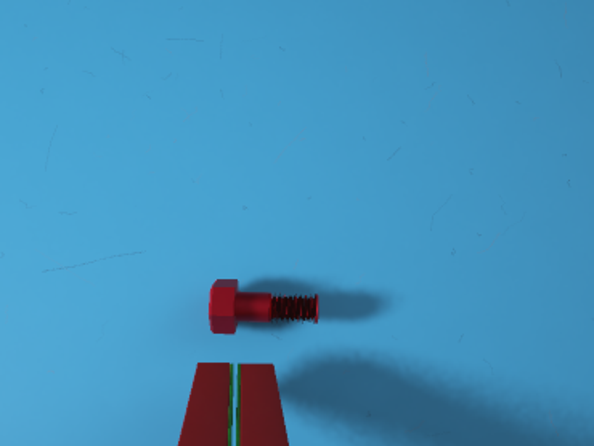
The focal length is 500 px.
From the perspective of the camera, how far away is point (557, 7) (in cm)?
17.1

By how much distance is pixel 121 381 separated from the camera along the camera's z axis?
12.7 cm

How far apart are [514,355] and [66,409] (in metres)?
0.116

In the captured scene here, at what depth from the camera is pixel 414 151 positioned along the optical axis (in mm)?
152

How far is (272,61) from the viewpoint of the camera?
0.534 feet

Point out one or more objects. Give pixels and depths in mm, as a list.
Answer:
- bolt (254,307): 125 mm

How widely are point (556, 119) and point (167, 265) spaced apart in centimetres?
12.1

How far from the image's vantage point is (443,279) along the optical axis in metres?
0.139

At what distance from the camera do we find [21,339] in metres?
0.130

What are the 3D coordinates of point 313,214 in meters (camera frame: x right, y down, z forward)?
(0.005, -0.002, 0.145)

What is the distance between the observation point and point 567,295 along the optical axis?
5.43 inches

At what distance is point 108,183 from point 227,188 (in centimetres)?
3.6

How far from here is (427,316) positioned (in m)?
0.135

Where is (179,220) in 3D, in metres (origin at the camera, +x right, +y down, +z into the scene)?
(-0.034, -0.001, 0.143)

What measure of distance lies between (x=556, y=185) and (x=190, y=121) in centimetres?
10.8
